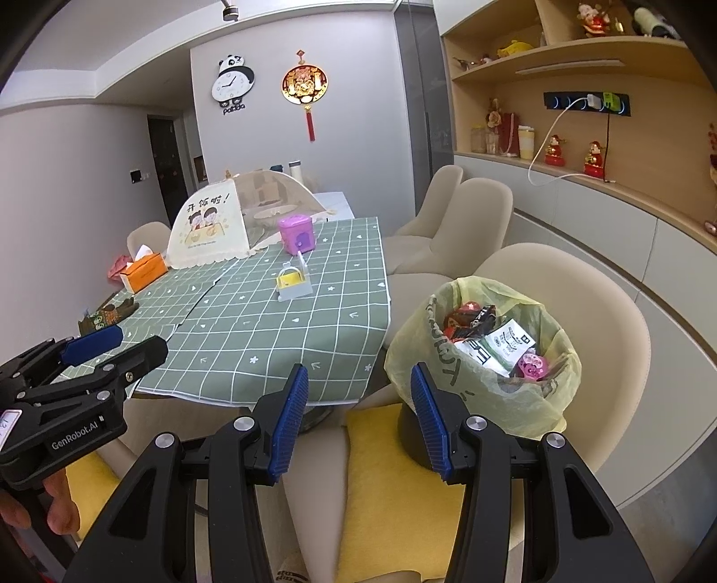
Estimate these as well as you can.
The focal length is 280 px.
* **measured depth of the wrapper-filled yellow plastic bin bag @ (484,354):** 28.5 centimetres.
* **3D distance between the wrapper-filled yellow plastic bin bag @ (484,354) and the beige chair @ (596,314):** 18.3 centimetres.
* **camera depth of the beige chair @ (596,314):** 27.0 centimetres.
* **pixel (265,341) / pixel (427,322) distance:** 25.9 centimetres.
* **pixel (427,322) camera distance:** 31.6 centimetres.
